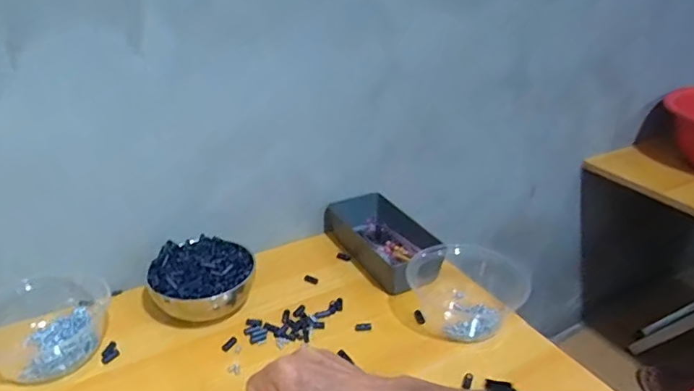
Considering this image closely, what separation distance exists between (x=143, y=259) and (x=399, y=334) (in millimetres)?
330

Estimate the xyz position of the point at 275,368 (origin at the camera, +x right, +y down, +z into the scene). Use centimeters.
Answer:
(-5.6, 13.4, 40.2)

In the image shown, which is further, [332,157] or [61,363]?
[332,157]

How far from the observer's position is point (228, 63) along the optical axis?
0.64 metres

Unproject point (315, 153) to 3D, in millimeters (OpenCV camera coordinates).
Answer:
(-46, -61, 757)

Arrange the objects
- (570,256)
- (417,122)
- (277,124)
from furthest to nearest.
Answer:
(570,256), (417,122), (277,124)

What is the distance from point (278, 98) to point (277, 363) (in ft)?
1.31

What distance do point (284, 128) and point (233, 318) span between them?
26.1cm

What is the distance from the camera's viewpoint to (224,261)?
63.2 centimetres

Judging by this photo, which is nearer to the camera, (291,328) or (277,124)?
(291,328)

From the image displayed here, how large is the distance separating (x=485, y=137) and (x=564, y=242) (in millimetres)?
346

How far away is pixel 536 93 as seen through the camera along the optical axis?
3.204 ft

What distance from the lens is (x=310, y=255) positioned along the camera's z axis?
0.74m

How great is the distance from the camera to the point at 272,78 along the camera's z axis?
2.249ft

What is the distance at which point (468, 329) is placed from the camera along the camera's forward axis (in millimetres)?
596

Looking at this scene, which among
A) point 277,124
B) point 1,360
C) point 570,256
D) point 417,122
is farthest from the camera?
point 570,256

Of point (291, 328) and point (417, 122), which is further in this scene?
point (417, 122)

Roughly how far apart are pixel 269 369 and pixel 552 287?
965mm

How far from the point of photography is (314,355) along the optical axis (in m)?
0.41

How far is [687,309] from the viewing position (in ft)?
4.00

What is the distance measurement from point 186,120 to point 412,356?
0.38 meters

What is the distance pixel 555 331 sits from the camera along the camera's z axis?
1280 mm

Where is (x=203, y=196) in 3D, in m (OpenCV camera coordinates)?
(-0.182, 0.001, 0.660)
